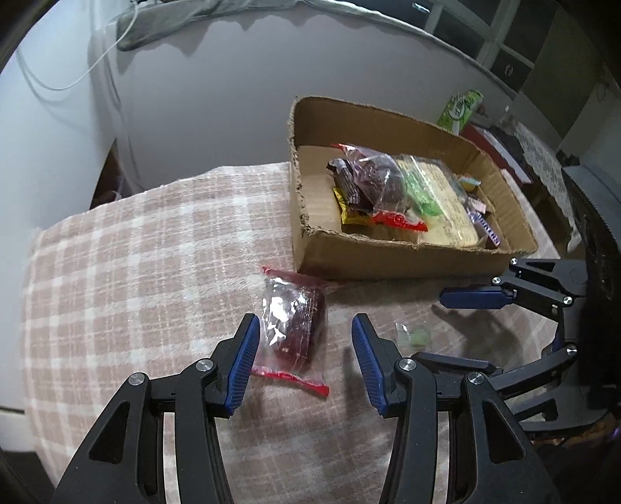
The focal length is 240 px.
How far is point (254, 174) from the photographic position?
216 millimetres

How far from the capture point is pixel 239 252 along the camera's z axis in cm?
17.4

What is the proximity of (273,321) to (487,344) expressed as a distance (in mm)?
202

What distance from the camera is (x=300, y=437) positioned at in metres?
0.119

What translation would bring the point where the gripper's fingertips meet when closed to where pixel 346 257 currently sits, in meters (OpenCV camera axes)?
(0.023, -0.035, 0.005)

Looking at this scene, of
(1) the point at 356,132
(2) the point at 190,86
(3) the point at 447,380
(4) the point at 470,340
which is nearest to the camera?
(3) the point at 447,380

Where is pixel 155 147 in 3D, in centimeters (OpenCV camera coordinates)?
(-41.2, -30.3, 50.6)

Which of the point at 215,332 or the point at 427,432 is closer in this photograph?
the point at 427,432

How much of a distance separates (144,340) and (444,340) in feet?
0.754

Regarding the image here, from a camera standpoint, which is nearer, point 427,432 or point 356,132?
point 427,432

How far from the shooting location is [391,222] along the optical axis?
0.500ft

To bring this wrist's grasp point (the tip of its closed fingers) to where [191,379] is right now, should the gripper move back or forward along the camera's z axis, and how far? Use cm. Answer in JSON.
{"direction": "back", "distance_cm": 6.4}

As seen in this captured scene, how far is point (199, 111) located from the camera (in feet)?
1.558

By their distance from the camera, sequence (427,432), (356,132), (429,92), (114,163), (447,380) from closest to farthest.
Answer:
(427,432) < (447,380) < (356,132) < (114,163) < (429,92)

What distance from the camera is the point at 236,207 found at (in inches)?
7.62

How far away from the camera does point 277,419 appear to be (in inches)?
4.87

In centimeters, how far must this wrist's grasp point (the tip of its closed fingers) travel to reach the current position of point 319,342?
3.3

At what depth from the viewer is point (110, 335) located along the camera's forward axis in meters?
0.124

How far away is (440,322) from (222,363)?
17.5cm

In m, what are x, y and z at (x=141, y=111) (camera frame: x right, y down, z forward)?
(-0.405, -0.359, 0.399)

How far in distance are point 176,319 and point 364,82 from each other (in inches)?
28.49

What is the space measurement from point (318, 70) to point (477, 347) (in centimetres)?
65.8

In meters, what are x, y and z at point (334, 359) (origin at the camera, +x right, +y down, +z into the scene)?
(0.019, 0.068, 0.149)

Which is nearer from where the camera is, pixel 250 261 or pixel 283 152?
pixel 250 261

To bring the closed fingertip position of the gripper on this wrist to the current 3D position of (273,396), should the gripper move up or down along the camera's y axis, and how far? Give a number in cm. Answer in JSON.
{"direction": "down", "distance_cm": 5.3}

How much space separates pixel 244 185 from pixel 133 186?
24.27 inches

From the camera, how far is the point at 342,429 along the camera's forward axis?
0.125 meters
